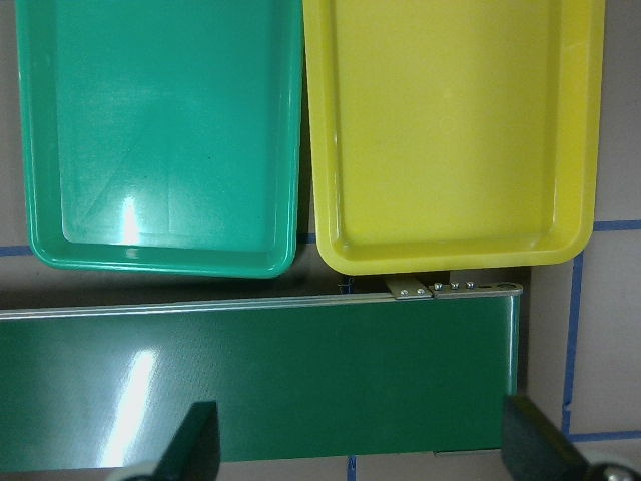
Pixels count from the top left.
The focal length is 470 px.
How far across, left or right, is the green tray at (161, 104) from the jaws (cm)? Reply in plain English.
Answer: Measured sideways from the fingers, the position of the green tray at (161, 104) is 16.4 cm left.
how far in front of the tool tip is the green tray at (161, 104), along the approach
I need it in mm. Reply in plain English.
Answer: Measured along the approach axis, the fingertips are short of the green tray at (161, 104) by 297 mm.
